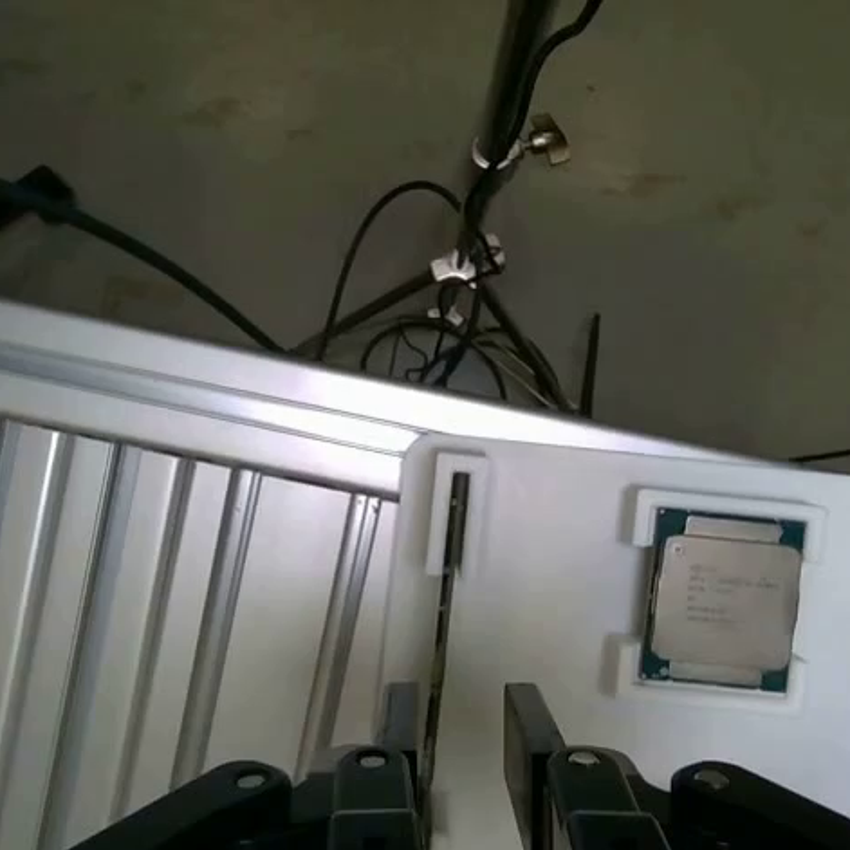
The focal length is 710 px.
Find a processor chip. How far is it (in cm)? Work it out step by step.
Pixel: (724, 587)
Endpoints: (715, 683), (731, 514)
Span in pixels = √((731 − 715)² + (683 − 514)²) = 170 px
Real span ≈ 5.1 cm
Depth = focal length × real span ÷ span in pixels = 710 × 5.1 ÷ 170 = 21.3 cm
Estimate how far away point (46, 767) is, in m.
0.231
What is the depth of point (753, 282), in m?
1.076
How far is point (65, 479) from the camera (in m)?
0.230
